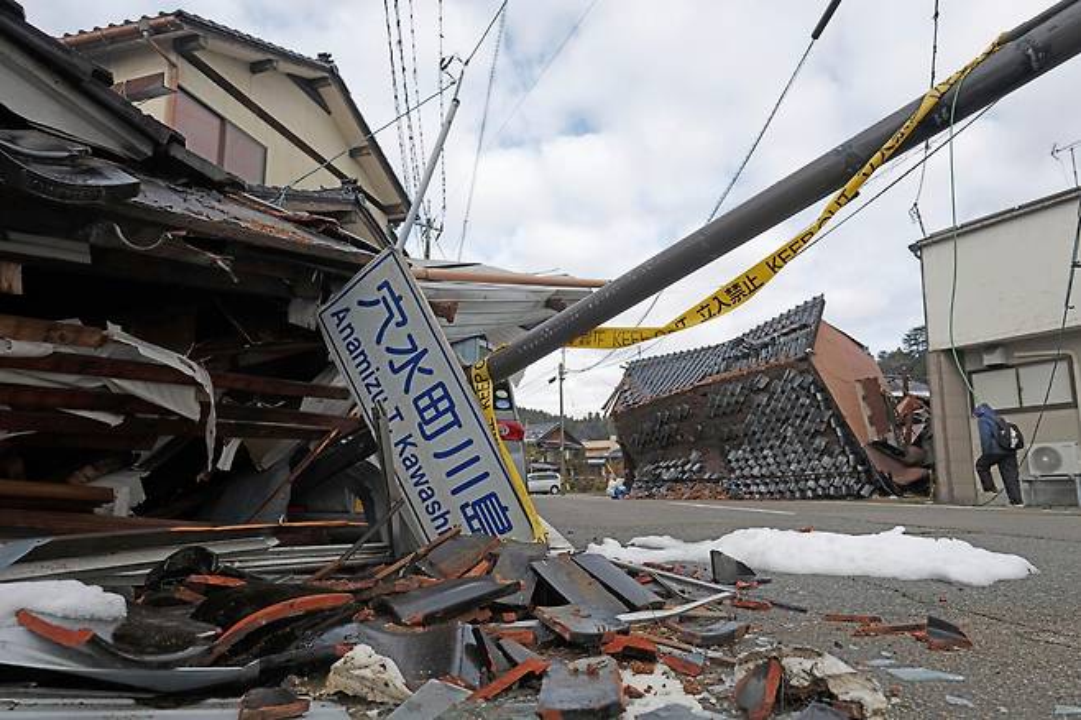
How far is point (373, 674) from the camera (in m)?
1.95
